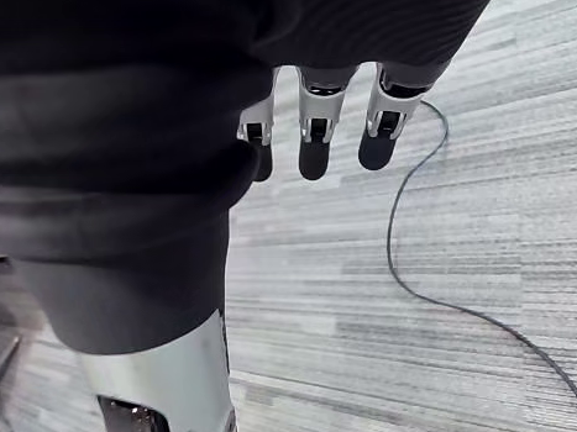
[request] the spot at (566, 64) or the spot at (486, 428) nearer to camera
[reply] It looks like the spot at (486, 428) is nearer.
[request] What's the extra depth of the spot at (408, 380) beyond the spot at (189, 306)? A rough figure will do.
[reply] Estimated 58 cm.
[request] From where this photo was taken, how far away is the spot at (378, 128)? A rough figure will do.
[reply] Roughly 17 cm.
